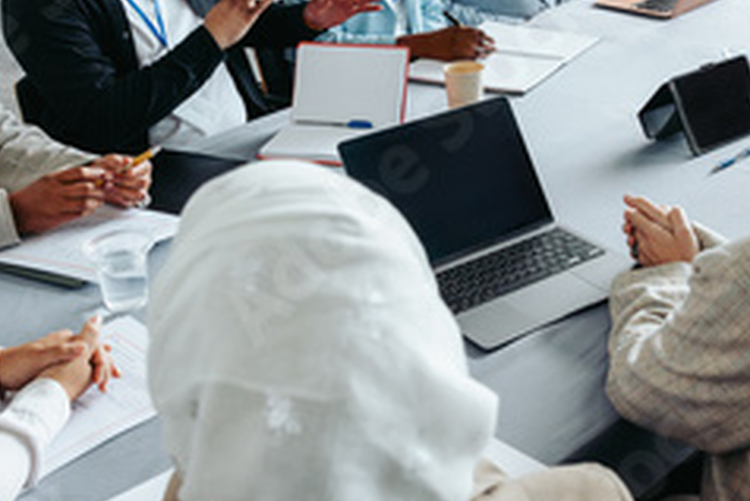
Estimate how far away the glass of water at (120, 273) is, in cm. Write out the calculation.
Opposite edges: (119, 231), (119, 314)
Physical span ≈ 12.1 cm
Span in pixels = 314 - 231 = 83 px
Focal length ≈ 1050 px
Depth = focal length × physical span / span in pixels = 1050 × 12.1 / 83 = 153.1 cm
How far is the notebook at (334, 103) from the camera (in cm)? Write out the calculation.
Opposite edges: (260, 157), (408, 50)
Physical span ≈ 36.2 cm
Span in pixels = √((408 - 260)² + (157 - 50)²) = 183 px
Depth = focal length × physical span / span in pixels = 1050 × 36.2 / 183 = 207.7 cm
